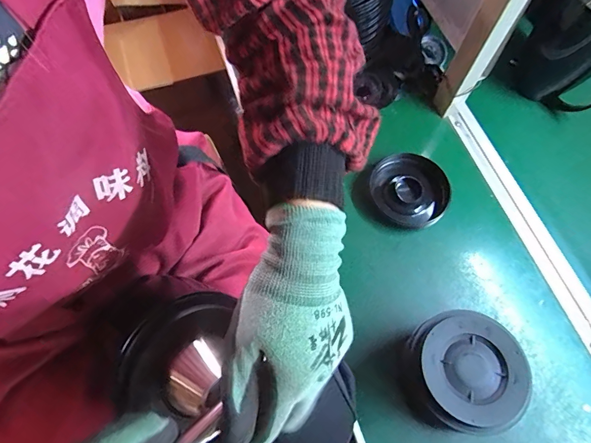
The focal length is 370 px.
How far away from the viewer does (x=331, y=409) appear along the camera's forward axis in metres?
0.392

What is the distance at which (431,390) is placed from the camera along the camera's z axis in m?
0.382

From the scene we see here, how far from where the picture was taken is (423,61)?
2.181 feet

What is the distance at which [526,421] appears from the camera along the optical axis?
1.512 ft

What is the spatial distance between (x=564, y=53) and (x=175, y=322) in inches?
27.03

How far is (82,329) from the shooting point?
385 mm

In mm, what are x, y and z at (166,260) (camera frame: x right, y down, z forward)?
(-143, 43, 411)

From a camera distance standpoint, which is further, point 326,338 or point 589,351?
point 589,351

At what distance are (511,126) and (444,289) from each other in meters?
0.434

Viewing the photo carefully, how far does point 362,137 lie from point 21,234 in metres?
0.239

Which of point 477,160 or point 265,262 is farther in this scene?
point 477,160

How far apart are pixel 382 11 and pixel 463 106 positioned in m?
0.210

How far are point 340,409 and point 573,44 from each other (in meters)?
0.619

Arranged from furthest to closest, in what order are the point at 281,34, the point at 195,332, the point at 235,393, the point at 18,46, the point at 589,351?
the point at 589,351, the point at 195,332, the point at 281,34, the point at 235,393, the point at 18,46

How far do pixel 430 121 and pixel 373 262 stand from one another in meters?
0.274

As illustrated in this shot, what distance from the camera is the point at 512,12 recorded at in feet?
1.579

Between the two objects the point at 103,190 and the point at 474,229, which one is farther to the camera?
the point at 474,229

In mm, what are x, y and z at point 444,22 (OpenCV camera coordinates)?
(249, -332, 622)

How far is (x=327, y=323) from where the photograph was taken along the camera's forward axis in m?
0.247

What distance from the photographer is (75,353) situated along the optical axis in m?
0.387

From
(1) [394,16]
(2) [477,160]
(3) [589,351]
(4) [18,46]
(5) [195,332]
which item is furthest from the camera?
(1) [394,16]

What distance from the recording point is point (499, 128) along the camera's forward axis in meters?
0.779

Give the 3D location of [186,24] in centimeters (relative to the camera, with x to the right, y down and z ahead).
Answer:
(-25.8, -46.4, 87.5)
